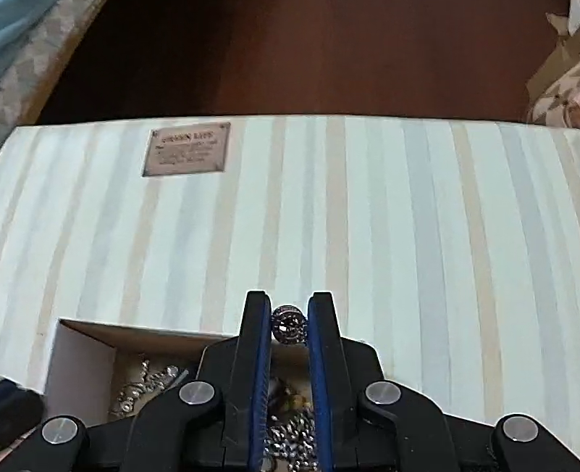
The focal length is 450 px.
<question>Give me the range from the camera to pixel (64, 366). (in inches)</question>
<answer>9.2 in.</answer>
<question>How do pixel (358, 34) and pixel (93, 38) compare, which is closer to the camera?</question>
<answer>Pixel (358, 34).</answer>
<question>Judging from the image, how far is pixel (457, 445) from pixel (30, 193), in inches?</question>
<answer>16.8 in.</answer>
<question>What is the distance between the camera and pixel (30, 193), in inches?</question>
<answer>14.9 in.</answer>
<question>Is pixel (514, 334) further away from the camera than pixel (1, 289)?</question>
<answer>No.</answer>
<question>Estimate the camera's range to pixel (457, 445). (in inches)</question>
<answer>2.6 in.</answer>
